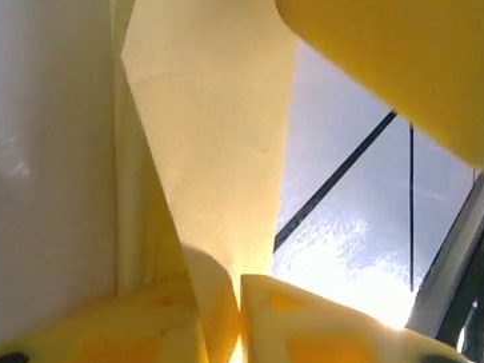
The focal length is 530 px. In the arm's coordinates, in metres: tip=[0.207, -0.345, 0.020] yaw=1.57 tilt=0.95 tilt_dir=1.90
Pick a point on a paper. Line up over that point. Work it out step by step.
Paper: pixel (210, 91)
Where the gripper would land: (221, 299)
Offset right in the image ≈ 0.003 m
Offset up in the image ≈ 0.037 m
Image right, in the arm's axes = (cos(yaw), sin(yaw)) = (cos(1.57), sin(1.57)) = (0.001, 1.000)
Image up, in the arm's axes = (-sin(yaw), cos(yaw)) = (-1.000, 0.001)
Move = offset right · image right + offset up · image up = 0.003 · (0.001, 1.000) + 0.037 · (-1.000, 0.001) = (-0.037, 0.003) m
Target = tip + move = (0.207, -0.345) + (-0.037, 0.003) = (0.170, -0.342) m
Length of the move = √((-0.037)² + 0.003²) = 0.037 m
Lined up to begin with (within 0.02 m)? 0.037 ≥ 0.02, so no
